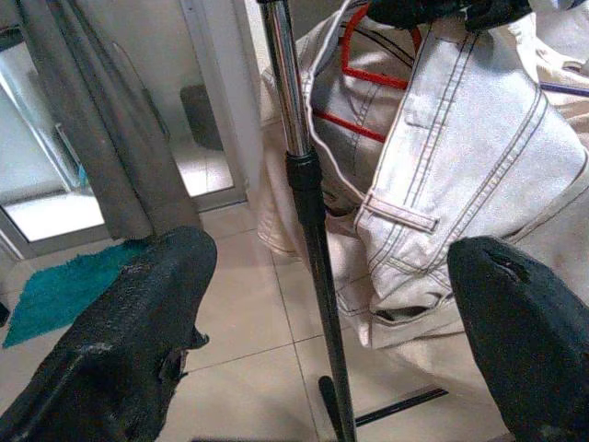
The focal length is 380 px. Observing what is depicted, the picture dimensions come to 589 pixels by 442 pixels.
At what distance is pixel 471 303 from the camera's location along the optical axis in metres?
0.089

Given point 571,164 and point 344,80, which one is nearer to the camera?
point 571,164

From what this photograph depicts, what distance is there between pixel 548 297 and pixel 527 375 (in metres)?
0.015

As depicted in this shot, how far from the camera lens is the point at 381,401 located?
898 millimetres

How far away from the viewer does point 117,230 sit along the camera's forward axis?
1209 mm

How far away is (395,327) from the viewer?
1.283 feet

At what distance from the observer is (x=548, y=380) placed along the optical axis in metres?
0.064

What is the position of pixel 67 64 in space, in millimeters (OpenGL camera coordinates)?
(-586, 399, -945)

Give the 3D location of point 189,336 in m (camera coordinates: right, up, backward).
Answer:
(-0.024, -0.025, -0.082)

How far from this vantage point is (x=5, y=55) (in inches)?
41.42

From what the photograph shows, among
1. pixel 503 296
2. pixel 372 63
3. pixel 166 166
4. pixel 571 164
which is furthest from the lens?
pixel 166 166

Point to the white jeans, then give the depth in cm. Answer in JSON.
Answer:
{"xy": [460, 174], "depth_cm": 27.8}

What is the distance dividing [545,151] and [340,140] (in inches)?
6.88

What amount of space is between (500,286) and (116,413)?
0.076m

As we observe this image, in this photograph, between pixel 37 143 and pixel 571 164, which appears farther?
pixel 37 143

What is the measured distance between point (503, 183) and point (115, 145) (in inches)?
42.90

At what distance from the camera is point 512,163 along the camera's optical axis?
0.271m

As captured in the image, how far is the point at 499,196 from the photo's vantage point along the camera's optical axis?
279mm
